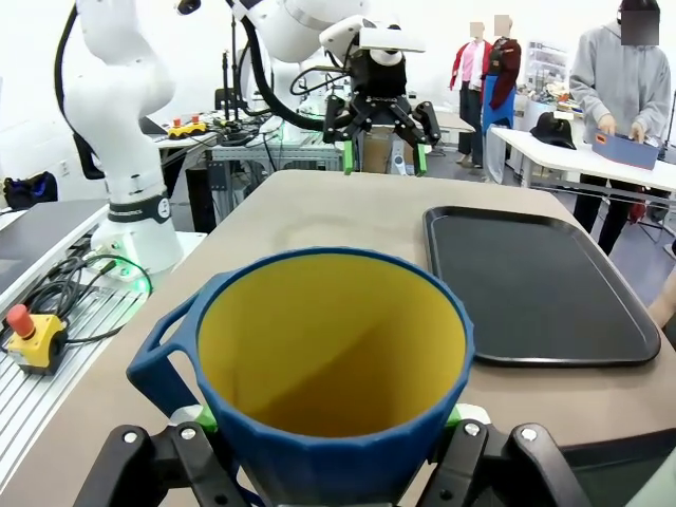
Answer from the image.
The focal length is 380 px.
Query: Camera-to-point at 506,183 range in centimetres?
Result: 338.5 cm
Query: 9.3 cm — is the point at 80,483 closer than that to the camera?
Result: no
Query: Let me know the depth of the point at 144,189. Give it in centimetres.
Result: 60.4 cm
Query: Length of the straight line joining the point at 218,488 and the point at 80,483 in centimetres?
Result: 22.4 cm
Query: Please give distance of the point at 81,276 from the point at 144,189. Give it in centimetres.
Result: 21.1 cm
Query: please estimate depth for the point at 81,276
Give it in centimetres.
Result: 60.6 cm
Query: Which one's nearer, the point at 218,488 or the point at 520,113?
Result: the point at 218,488
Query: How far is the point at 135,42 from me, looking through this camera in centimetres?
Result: 51.9 cm
